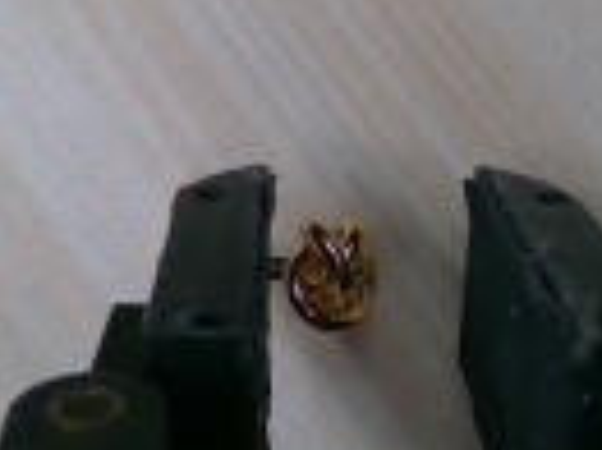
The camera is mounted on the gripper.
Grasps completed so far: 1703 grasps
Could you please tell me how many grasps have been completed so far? 1703 grasps
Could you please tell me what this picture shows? It shows a small, shiny gold-coloured object with a knot-like look between the two dark jaws of a gripper, above a pale surface with a wood-like grain.
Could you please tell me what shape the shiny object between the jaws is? It is roughly round, like a twisted knot.
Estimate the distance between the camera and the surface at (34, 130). 12.6 cm from the camera.
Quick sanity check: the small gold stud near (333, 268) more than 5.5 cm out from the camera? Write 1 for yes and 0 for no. 1
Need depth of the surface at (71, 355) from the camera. Its depth is about 12.5 cm.
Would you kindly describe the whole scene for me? Two dark gripper jaws reach in from the lower left and right, with a gap between them. In the gap is a small, shiny gold-coloured object that looks like a twisted knot. The background is a pale surface with soft, slanting streaks like wood grain, and the image is rather blurry.
